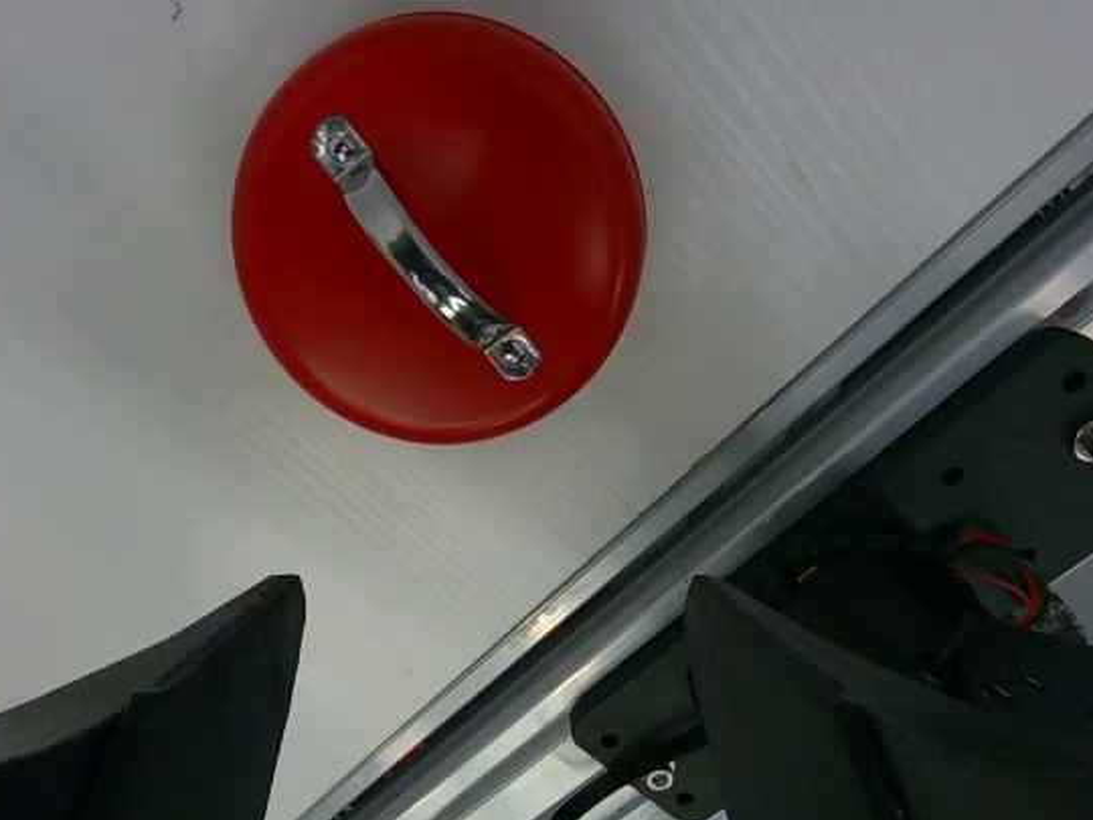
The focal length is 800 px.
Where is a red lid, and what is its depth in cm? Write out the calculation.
Pixel: (500, 150)
Edge pixels: (290, 79), (588, 377)
Apparent size = sqrt((588 - 290)**2 + (377 - 79)**2) = 421 px
True size ~ 10.1 cm
Depth = focal length * true size / apparent size = 800 * 10.1 / 421 = 19.2 cm
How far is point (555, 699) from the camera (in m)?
0.28
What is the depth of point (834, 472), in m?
0.24
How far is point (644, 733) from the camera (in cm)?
28.0
